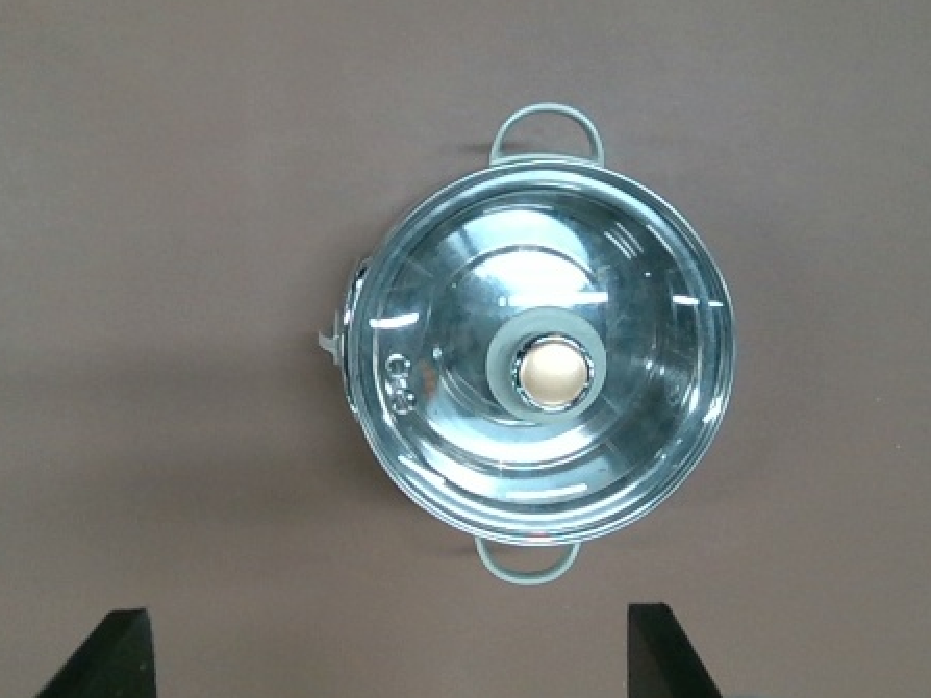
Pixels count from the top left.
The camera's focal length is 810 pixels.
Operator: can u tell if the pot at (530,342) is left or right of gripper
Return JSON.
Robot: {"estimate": "right"}
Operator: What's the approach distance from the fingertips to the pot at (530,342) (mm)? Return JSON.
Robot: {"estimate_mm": 294}
